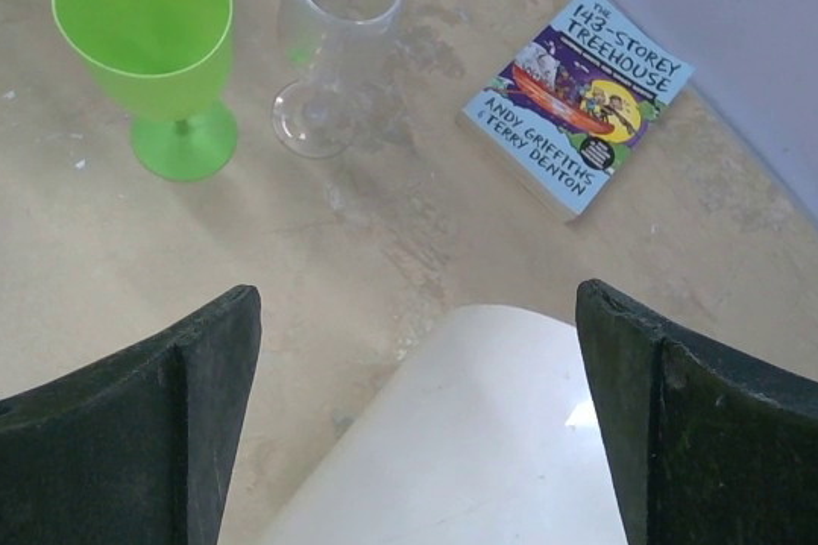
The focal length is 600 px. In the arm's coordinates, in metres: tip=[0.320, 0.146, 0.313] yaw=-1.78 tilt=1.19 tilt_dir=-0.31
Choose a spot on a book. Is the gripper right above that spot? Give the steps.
Book: at (566, 113)
Where the gripper would land: (307, 363)
Offset right in the picture ≈ 0.208 m
Offset up in the picture ≈ 0.214 m
Picture right, in the arm's axes = (cos(yaw), sin(yaw)) = (cos(-1.78), sin(-1.78)) = (-0.208, -0.978)
Picture up, in the arm's axes = (-sin(yaw), cos(yaw)) = (0.978, -0.208)
Move = offset right · picture right + offset up · picture up = 0.208 · (-0.208, -0.978) + 0.214 · (0.978, -0.208) = (0.166, -0.248) m
Target = tip + move = (0.320, 0.146) + (0.166, -0.248) = (0.486, -0.102) m
Length of the move = √(0.166² + (-0.248)²) = 0.298 m
Lined up (within 0.02 m)? 0.298 ≥ 0.02, so no
